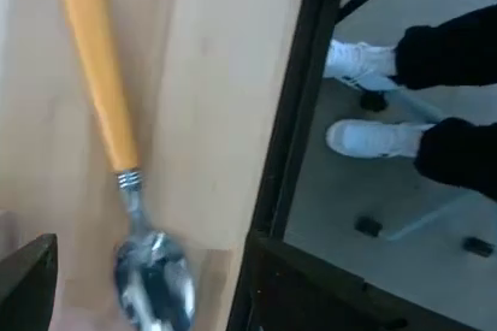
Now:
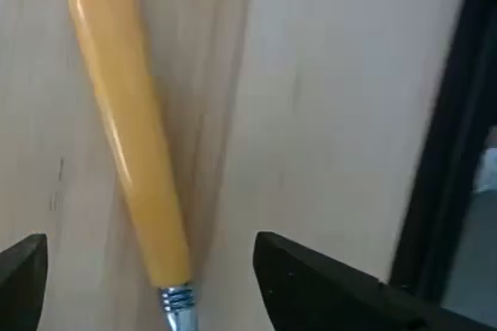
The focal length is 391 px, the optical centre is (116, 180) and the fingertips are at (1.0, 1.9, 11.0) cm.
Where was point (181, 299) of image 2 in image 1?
[131, 180]
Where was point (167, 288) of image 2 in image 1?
[122, 172]
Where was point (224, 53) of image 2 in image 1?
[159, 22]
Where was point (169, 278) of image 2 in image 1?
[125, 164]
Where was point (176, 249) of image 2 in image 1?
[129, 145]
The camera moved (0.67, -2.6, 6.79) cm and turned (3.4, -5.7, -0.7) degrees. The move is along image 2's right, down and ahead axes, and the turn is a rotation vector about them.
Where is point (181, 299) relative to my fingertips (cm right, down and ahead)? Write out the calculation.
In image 1: (131, 180)
Lens distortion: small
Without the rotation = (131, 180) rotated by (-3.4, 5.7, 0.7) degrees = (170, 204)
Shift in y = 204 - 299 = -95 px
Pixels from centre = 204 - 180 = 24 px
Depth = (focal length * move down - pixels from centre * move ahead) / shift = (391 * (-2.6) - 24 * 6.79) / (-95) = (-1016.6 - 162.96) / (-95) = -1179.56 / (-95) = 12.4 cm
Right of the camera = (x - centre x) * depth / focal length = (181 - 116) * 12.4 / 391 = 2.1 cm
Down from the camera = (y - centre y) * depth / focal length = (299 - 180) * 12.4 / 391 = 3.8 cm
Offset = (right, down, depth) - fingertips = (2.1, 3.8, 12.4) - (1.0, 1.9, 11.0) = (1.1, 1.9, 1.4) cm
Between the fingers? no
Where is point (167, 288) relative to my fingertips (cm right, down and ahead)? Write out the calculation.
In image 1: (122, 172)
Lens distortion: small
Without the rotation = (122, 172) rotated by (-3.4, 5.7, 0.7) degrees = (161, 196)
Shift in y = 196 - 288 = -92 px
Pixels from centre = 196 - 180 = 16 px
Depth = (focal length * move down - pixels from centre * move ahead) / shift = (391 * (-2.6) - 16 * 6.79) / (-92) = (-1016.6 - 108.64) / (-92) = -1125.24 / (-92) = 12.2 cm
Right of the camera = (x - centre x) * depth / focal length = (167 - 116) * 12.2 / 391 = 1.6 cm
Down from the camera = (y - centre y) * depth / focal length = (288 - 180) * 12.2 / 391 = 3.4 cm
Offset = (right, down, depth) - fingertips = (1.6, 3.4, 12.2) - (1.0, 1.9, 11.0) = (0.6, 1.5, 1.2) cm
Between the fingers? no
